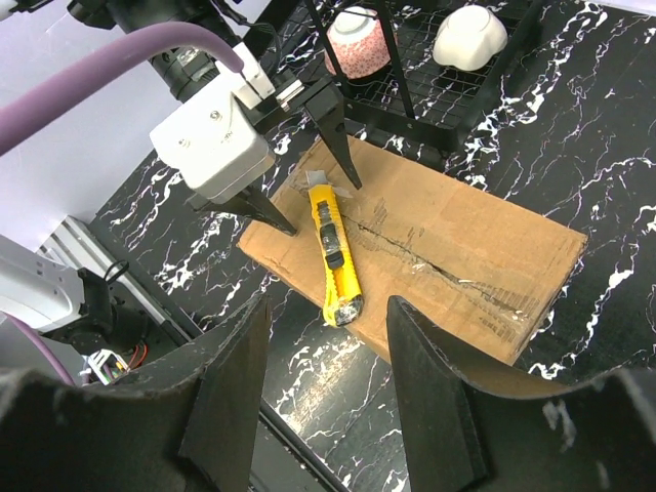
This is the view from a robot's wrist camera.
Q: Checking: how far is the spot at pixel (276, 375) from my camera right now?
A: About 50.5 centimeters
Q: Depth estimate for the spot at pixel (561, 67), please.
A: About 53.8 centimeters
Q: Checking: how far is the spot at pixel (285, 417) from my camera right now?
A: About 48.1 centimeters
